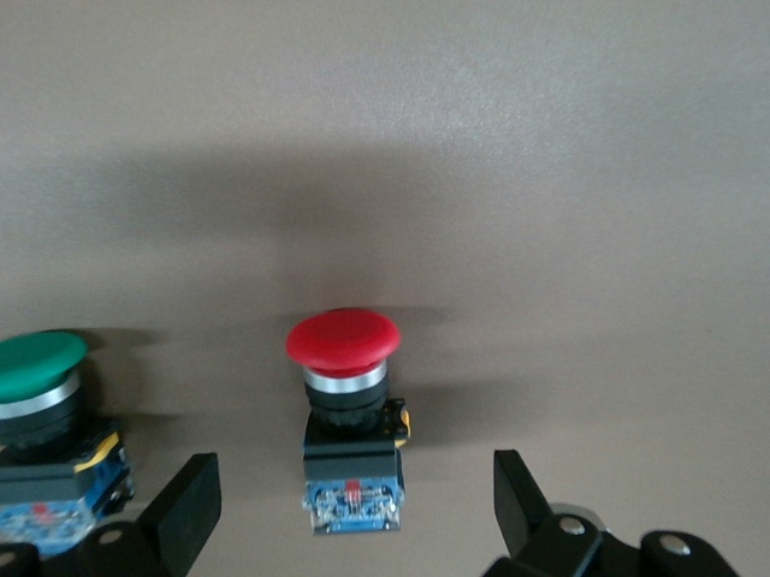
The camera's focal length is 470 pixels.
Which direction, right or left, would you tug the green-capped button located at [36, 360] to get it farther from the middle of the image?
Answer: left
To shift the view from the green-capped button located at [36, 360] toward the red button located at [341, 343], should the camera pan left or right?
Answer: right
